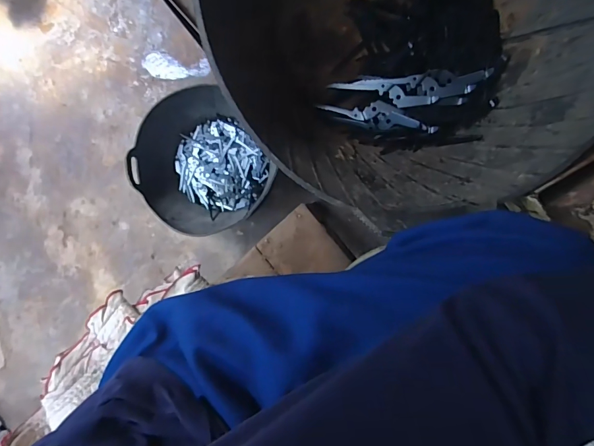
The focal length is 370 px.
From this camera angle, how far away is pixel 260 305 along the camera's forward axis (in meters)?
0.286

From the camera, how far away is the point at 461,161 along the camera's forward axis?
1.442 ft

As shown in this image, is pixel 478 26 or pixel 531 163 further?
pixel 478 26

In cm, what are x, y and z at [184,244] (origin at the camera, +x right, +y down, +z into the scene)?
(-38.6, 6.9, 125.3)

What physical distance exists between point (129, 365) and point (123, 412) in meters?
0.068

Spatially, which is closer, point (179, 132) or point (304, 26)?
point (304, 26)

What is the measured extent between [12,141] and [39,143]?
0.365 feet

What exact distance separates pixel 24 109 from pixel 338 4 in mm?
1330

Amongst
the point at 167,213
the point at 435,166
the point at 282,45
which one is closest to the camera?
the point at 435,166

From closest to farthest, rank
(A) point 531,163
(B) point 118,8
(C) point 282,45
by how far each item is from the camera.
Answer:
(A) point 531,163 → (C) point 282,45 → (B) point 118,8

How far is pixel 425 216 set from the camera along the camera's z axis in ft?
1.240

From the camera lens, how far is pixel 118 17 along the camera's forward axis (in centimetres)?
122.4

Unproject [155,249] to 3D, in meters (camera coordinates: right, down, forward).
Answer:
(-0.486, 0.088, 1.255)

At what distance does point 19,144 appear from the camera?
130.1cm

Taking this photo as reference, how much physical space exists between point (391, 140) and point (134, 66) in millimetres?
1095

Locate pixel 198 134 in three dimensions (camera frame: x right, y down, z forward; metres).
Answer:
(-0.314, -0.285, 1.147)

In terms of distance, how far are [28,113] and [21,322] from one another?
770mm

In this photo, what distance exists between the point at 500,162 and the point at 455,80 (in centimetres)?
13.0

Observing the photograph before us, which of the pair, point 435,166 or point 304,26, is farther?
point 304,26

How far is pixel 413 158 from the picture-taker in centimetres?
48.2

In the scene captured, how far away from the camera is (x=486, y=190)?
1.267 feet

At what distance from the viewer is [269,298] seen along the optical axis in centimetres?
28.7

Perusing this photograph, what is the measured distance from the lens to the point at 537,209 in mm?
379
